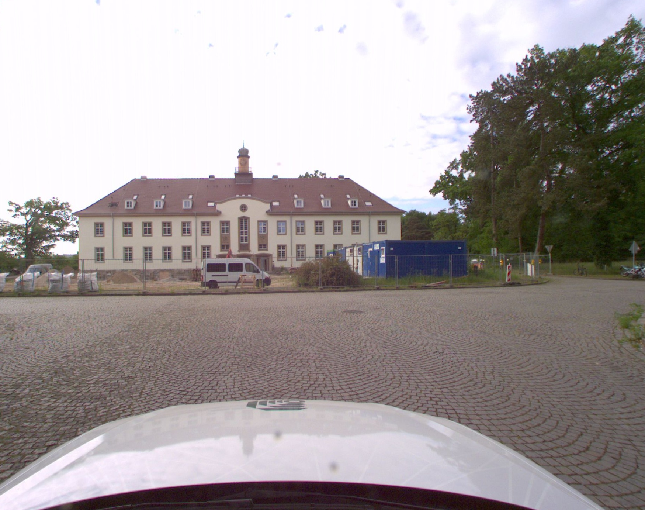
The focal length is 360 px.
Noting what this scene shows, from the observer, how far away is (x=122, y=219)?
166 ft

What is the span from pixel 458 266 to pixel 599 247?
2403 cm

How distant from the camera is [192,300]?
14.7 meters

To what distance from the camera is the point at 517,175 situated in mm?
43903

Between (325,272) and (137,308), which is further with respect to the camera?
(325,272)

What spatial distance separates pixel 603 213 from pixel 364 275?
26.2 m

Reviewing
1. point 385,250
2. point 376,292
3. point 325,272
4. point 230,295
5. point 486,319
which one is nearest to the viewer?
point 486,319

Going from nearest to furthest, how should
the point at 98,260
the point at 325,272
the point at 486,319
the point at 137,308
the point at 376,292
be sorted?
the point at 486,319 < the point at 137,308 < the point at 376,292 < the point at 325,272 < the point at 98,260

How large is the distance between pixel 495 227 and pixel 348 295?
38357mm

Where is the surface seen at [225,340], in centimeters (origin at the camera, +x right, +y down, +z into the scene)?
(-198, 171, 698)

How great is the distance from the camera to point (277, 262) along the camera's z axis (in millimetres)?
55384

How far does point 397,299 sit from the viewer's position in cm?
1549

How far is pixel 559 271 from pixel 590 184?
33.3ft

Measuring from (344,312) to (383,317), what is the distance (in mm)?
1287

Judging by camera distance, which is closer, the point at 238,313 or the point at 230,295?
the point at 238,313

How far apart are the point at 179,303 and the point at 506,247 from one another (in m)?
41.0

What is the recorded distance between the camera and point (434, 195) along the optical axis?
78699mm

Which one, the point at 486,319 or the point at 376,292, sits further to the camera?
the point at 376,292

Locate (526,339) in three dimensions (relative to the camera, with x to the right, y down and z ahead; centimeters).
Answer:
(395, 166, 772)

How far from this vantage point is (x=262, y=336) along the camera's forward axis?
746 cm

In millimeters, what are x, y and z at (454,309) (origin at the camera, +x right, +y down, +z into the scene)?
(4211, 1759, 12476)

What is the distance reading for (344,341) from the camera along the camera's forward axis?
7.11m

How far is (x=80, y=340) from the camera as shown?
679 centimetres
